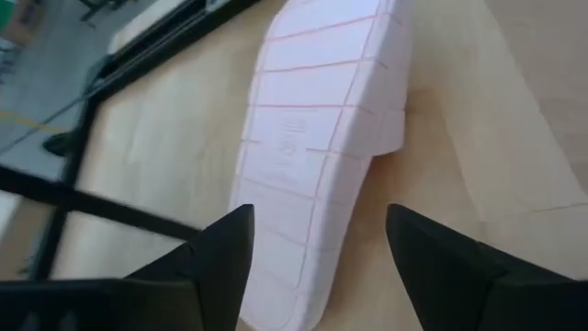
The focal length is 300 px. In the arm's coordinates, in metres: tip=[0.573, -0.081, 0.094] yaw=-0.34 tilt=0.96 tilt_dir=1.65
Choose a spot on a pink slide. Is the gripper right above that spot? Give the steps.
Pink slide: pixel (325, 122)
Spot straight below the gripper: (392, 263)
Error right in the image ≈ -0.006 m
Error up in the image ≈ 0.062 m
Image right, in the arm's axes = (cos(yaw), sin(yaw)) = (cos(-0.34), sin(-0.34)) = (0.943, -0.333)
Image up, in the arm's axes = (-sin(yaw), cos(yaw)) = (0.333, 0.943)
Move = error right × image right + error up × image up = -0.006 × (0.943, -0.333) + 0.062 × (0.333, 0.943) = (0.015, 0.060) m
Goal = tip + move = (0.573, -0.081) + (0.015, 0.060) = (0.588, -0.021) m
Distance to move = √(0.015² + 0.060²) = 0.062 m
Lined up (within 0.02 m)? 0.062 ≥ 0.02, so no
